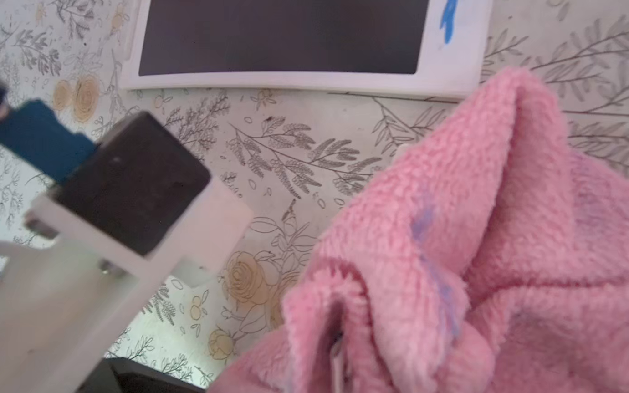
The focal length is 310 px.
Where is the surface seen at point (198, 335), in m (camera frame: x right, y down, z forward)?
(-0.061, 0.070, 0.168)

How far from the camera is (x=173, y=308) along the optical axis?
176mm

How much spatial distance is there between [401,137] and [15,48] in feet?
1.23

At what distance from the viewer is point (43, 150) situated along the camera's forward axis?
0.08 metres

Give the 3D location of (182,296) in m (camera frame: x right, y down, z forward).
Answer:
(-0.071, 0.052, 0.175)

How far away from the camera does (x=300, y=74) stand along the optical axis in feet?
0.53

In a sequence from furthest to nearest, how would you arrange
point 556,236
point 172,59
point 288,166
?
point 172,59 → point 288,166 → point 556,236

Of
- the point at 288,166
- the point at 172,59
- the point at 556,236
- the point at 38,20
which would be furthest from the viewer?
the point at 38,20

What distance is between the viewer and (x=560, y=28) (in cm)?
11.8

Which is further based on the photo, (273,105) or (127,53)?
(127,53)

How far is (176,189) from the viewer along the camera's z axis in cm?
9.9

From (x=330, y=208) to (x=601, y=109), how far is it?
11.6 centimetres

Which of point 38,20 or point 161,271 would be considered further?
point 38,20

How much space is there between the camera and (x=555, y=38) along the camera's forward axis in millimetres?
118

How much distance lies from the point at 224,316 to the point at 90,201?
3.78 inches

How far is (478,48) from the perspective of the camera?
0.13m

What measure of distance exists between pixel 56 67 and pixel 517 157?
0.35 m

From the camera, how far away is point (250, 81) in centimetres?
17.5

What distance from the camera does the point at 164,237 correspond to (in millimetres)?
97

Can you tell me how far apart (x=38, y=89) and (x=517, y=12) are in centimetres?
36.4

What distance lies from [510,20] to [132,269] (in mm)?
164

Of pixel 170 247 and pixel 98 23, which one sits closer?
pixel 170 247

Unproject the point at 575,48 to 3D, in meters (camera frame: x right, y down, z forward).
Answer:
(0.105, -0.056, 0.115)
